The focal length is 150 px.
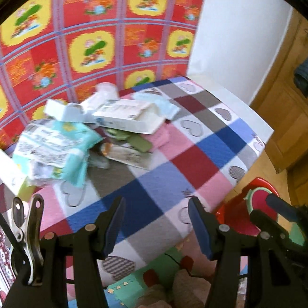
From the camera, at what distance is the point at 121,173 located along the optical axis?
0.255 metres

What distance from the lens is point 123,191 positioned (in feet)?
0.777

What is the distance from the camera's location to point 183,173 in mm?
268

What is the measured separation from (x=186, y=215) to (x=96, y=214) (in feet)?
0.490

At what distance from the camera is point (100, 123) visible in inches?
11.69

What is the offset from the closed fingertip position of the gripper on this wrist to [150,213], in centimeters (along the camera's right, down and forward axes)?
(-0.7, 5.2, 9.2)

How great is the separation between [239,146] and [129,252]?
0.337 metres

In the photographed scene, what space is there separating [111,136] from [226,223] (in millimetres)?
759

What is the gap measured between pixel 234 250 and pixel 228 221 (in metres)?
0.785

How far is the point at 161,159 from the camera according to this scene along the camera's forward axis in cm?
28.1

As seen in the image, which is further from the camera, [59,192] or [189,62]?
[189,62]

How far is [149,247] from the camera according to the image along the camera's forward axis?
0.188 metres

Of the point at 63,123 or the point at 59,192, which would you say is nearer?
the point at 59,192

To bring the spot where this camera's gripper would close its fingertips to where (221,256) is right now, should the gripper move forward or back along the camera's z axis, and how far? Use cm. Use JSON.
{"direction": "back", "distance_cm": 7.8}

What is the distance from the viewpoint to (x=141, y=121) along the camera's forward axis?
25.1 centimetres

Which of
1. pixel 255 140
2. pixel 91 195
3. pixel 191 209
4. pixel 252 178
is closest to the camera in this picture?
pixel 191 209

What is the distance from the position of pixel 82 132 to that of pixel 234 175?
1.068 ft

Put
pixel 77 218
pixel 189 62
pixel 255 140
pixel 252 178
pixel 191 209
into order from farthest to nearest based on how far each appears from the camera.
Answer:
pixel 252 178, pixel 189 62, pixel 255 140, pixel 77 218, pixel 191 209

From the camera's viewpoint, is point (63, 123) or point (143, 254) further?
point (63, 123)

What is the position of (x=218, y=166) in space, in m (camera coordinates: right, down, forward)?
(0.135, 0.024, 0.285)

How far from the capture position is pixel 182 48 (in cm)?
40.2

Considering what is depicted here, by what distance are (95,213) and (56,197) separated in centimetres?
8.4

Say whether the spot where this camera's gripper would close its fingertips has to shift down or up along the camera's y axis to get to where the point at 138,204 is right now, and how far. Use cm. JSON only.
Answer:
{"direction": "down", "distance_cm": 4.0}

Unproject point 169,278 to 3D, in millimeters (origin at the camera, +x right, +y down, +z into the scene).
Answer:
(96, 793, 675)

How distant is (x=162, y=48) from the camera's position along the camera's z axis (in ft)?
1.212

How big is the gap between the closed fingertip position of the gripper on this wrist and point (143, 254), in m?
0.121

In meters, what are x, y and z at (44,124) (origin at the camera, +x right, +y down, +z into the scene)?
(-0.224, -0.065, 0.235)
